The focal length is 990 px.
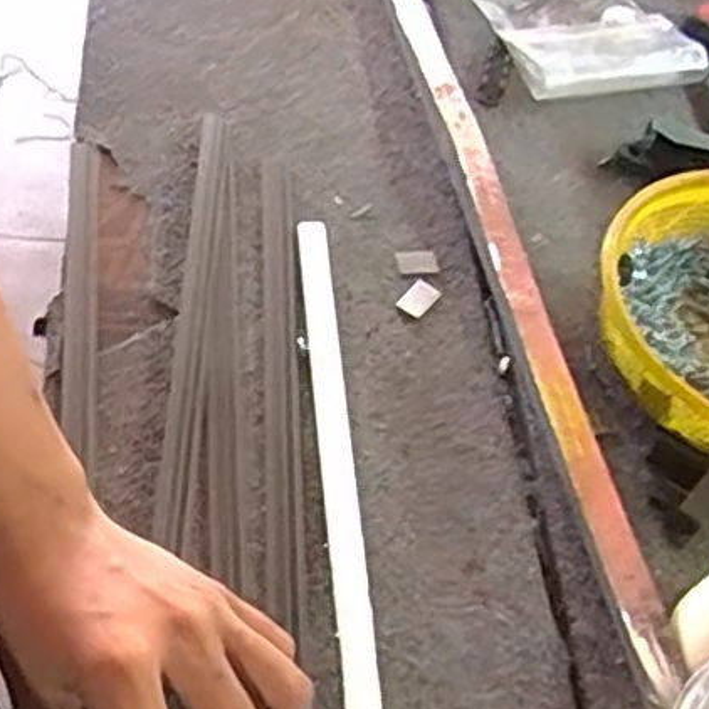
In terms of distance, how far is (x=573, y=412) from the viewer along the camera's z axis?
0.549 meters

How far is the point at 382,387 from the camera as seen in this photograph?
55.2 centimetres

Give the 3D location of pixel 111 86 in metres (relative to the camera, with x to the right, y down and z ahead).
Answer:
(-0.168, -0.185, 0.671)

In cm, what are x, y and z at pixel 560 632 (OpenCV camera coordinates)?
(9.8, 13.5, 48.9)

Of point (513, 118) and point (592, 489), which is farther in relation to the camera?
point (513, 118)

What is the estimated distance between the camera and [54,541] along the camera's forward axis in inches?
15.50

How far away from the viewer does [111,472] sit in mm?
499

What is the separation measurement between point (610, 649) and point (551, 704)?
0.042 metres

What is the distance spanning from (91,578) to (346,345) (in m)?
0.233

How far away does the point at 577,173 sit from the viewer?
68.3 cm

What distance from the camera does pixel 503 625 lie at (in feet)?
1.567

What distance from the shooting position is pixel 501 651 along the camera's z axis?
0.471 meters

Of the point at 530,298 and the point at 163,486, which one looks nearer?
the point at 163,486

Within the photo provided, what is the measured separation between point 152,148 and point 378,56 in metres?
0.193

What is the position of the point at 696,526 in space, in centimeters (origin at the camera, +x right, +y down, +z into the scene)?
(16.9, 8.7, 51.6)

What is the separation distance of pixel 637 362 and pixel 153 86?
0.374m

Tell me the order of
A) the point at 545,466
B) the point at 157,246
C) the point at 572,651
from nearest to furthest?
the point at 572,651
the point at 545,466
the point at 157,246

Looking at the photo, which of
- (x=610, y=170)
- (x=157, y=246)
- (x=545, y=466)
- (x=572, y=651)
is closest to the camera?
(x=572, y=651)

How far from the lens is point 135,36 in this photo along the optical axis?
27.88 inches

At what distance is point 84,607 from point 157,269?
259 millimetres

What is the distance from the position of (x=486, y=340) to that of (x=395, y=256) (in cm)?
7.6

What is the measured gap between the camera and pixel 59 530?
0.399 m

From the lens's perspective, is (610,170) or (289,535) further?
(610,170)
